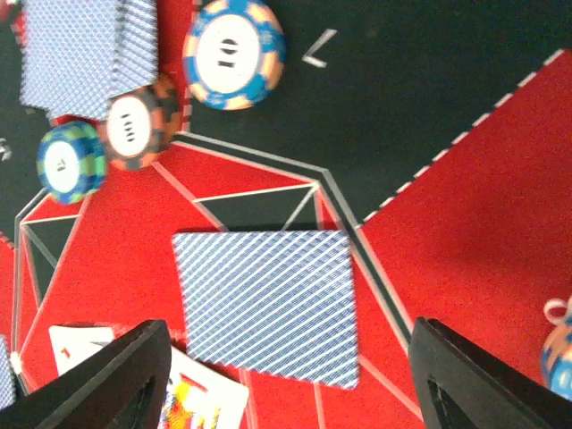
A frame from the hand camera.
Question: Work out whether pixel (x=477, y=145) or pixel (x=121, y=256) is the more distant one.
Answer: pixel (x=121, y=256)

Question: Is pixel (x=391, y=249) more distant from the camera than 2 inches?
Answer: Yep.

Question: What's the camera depth reading for pixel (x=477, y=189) (inches)? Digits only.
Answer: 4.2

Question: Measure how far pixel (x=477, y=189) and pixel (x=121, y=256) are from each other. Answer in inches. Digits only.
Answer: 6.7

Question: From the camera, how far is pixel (x=486, y=234) (inches)? Digits only.
Answer: 4.3

Question: how far between pixel (x=477, y=145) and pixel (x=429, y=25)
Answer in inches. Digits only.
Answer: 1.6

Question: Please tell me the depth of pixel (x=103, y=282) as seen from the camera. Answer in inches. Digits only.
Answer: 7.7

